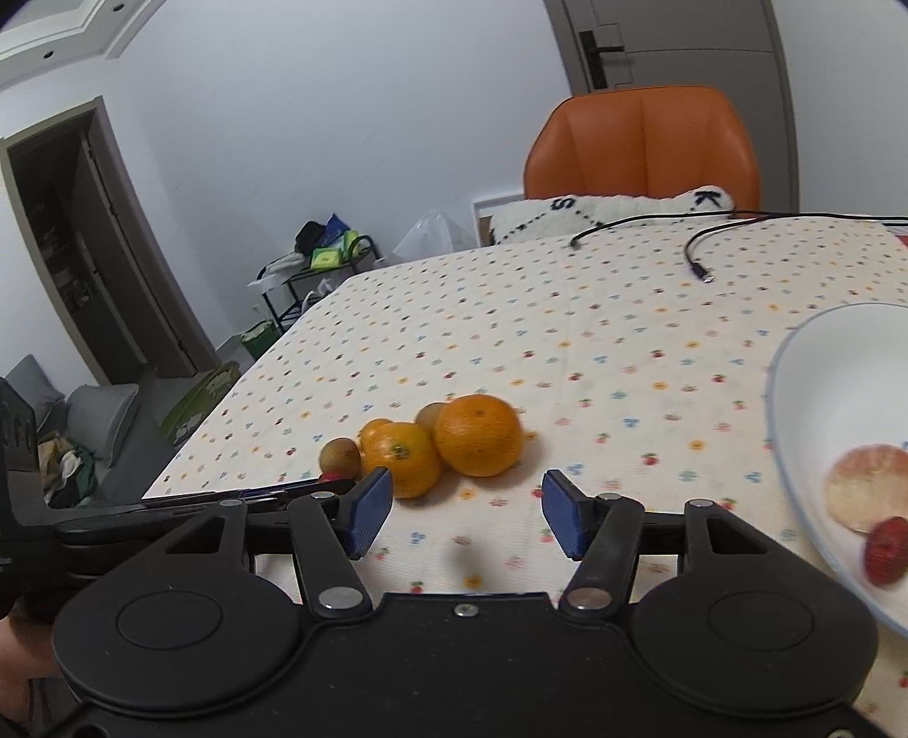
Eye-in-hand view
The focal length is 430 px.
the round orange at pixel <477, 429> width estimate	4.0 cm.
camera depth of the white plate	15.8 cm.
